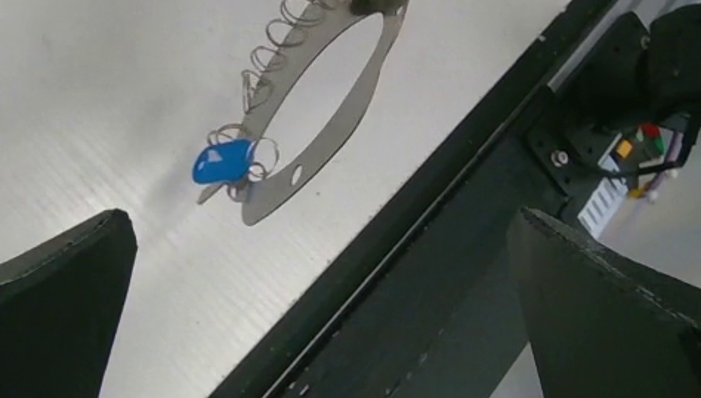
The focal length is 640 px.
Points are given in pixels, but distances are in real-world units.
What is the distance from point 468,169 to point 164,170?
0.237 metres

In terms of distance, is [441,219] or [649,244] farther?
[649,244]

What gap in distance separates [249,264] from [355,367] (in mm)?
106

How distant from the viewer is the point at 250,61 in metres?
0.431

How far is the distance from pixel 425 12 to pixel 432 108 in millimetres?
78

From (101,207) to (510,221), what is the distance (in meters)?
0.312

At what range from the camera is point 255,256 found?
42.4 centimetres

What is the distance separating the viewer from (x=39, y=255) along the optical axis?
11.3 cm

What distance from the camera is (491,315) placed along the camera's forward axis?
1.663 feet

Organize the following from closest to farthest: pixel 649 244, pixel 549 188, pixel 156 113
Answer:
pixel 156 113 → pixel 549 188 → pixel 649 244

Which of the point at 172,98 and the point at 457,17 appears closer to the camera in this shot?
the point at 172,98

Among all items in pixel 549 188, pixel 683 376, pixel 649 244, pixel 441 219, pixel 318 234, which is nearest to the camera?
pixel 683 376

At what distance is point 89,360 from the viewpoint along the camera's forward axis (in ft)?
0.405

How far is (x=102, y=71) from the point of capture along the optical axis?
38.7 cm

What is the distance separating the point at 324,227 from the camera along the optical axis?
0.448 metres

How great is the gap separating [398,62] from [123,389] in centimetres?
29.3

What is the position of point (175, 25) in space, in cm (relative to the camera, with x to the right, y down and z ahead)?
(-11.5, -11.3, 40.9)

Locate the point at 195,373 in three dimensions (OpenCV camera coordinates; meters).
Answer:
(-0.095, 0.107, 0.401)

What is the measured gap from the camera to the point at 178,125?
1.333ft

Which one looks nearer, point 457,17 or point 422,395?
point 422,395

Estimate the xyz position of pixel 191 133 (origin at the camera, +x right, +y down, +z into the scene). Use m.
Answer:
(-0.103, -0.042, 0.409)

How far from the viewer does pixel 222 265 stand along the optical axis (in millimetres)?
414

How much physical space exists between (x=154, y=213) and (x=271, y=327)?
10.6 cm
